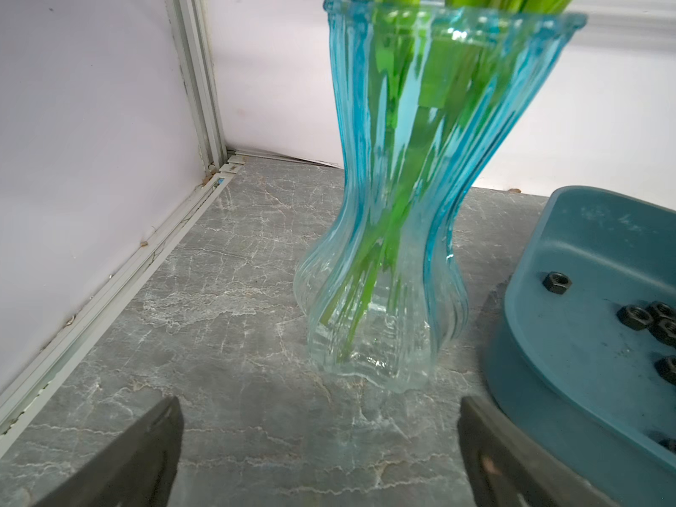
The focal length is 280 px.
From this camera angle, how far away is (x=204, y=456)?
0.17 m

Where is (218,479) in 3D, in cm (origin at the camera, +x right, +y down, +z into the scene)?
(-6.9, 12.1, 15.9)

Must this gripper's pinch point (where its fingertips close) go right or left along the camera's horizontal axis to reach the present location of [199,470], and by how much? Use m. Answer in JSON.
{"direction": "left", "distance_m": 0.074}

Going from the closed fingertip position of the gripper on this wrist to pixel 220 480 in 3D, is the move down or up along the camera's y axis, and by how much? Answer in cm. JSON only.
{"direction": "down", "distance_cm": 7.2}

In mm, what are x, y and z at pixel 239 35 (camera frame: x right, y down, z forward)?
(-131, -272, 365)

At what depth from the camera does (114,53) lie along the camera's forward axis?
0.27 meters

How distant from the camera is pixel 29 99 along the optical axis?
0.20 m

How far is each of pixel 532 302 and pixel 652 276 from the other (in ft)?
0.45

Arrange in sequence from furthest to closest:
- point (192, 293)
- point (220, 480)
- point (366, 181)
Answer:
point (192, 293) → point (220, 480) → point (366, 181)

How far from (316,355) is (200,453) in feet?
0.30

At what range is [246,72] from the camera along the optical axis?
1.282ft

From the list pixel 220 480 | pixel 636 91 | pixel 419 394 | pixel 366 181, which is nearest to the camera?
pixel 366 181

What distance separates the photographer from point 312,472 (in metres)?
0.17

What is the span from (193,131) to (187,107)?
0.03 metres

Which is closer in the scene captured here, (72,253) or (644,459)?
(644,459)

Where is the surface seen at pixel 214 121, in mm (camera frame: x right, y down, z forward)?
(-192, -191, 424)

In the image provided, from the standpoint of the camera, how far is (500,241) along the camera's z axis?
13.28 inches

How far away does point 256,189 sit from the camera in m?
0.38

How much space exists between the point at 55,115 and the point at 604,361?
0.49 meters

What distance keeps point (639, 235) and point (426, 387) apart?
0.26 m

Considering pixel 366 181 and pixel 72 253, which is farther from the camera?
pixel 72 253

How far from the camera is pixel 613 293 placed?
0.29 metres

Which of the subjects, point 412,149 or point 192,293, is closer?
point 412,149

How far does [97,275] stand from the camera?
28.5cm

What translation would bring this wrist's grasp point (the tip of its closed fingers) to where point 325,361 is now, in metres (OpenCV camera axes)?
(-0.002, 0.025, 0.115)

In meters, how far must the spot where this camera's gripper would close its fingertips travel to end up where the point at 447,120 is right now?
0.10

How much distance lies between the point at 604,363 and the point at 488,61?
0.26 metres
